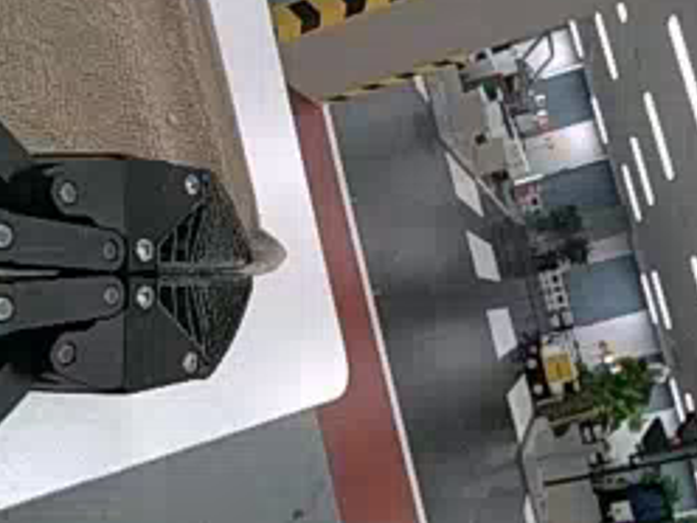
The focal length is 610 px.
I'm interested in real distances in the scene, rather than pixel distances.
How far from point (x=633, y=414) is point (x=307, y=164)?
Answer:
about 23.5 ft
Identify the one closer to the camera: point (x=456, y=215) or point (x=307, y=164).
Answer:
point (x=307, y=164)
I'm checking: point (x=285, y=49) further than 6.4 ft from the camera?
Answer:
yes
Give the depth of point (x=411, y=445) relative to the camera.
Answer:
about 10.6 ft
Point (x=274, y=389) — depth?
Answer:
about 1.6 ft
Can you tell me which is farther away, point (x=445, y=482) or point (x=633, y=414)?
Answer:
point (x=633, y=414)
